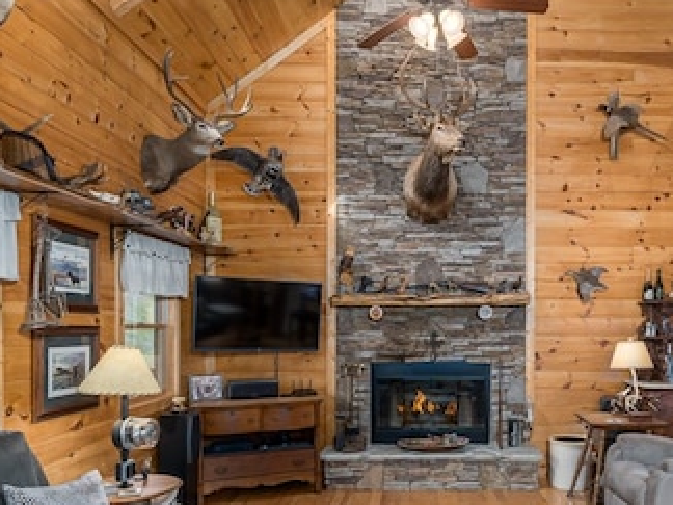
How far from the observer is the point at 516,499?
4922 millimetres

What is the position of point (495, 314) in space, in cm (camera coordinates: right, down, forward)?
(149, 58, 585)

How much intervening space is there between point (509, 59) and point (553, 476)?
392 centimetres

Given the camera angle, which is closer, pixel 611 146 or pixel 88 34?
pixel 88 34

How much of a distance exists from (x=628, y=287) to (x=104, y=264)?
4.48 metres

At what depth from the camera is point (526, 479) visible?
205 inches

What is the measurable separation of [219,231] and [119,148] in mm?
1455

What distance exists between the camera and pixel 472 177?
6.10 meters

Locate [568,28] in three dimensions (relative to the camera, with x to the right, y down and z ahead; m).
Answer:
(2.25, -2.14, 6.20)

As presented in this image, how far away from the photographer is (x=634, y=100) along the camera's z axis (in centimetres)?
605

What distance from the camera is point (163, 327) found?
5546 mm

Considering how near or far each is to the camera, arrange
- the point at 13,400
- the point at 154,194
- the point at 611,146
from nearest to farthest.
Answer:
1. the point at 13,400
2. the point at 154,194
3. the point at 611,146

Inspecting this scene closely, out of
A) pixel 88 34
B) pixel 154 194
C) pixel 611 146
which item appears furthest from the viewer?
pixel 611 146

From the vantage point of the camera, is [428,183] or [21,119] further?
[428,183]

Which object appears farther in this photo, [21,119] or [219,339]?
[219,339]

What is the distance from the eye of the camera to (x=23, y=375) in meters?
3.45

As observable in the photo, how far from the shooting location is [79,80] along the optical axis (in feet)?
13.6

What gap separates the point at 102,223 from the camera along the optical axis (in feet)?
14.3

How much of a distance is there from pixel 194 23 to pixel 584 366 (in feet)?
14.4

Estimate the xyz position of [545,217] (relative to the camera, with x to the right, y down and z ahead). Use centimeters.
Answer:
(200, -34, 600)

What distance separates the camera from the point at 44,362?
3581 mm

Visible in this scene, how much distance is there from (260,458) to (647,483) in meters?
3.02

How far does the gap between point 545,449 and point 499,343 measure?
109 centimetres
